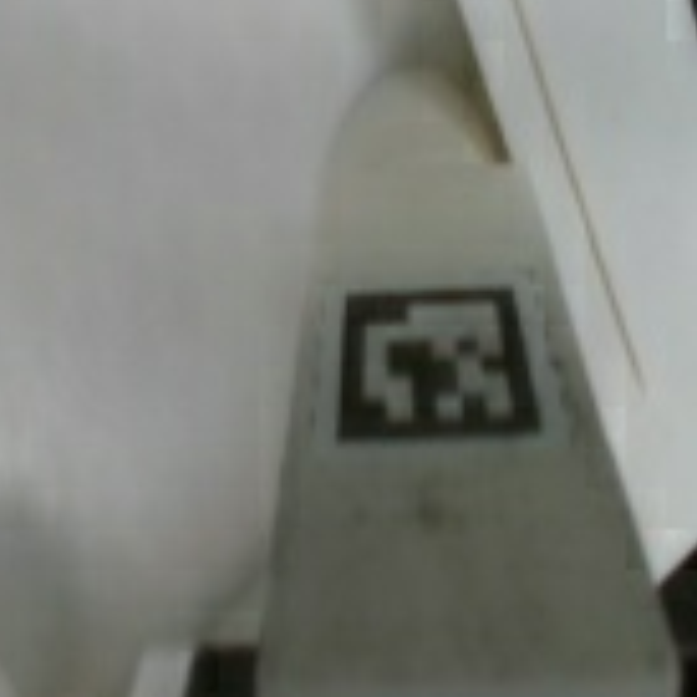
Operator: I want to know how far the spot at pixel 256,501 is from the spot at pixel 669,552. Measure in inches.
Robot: Roughly 3.0 inches.
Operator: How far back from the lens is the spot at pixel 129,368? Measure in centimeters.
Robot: Estimated at 15.4 centimeters.
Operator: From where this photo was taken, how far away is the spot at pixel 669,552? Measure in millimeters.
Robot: 134 millimeters.
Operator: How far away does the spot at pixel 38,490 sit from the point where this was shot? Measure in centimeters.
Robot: Its depth is about 16.0 centimeters.
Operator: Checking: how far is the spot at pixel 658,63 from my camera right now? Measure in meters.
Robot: Around 0.113 meters.
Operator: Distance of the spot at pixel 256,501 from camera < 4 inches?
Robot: No.
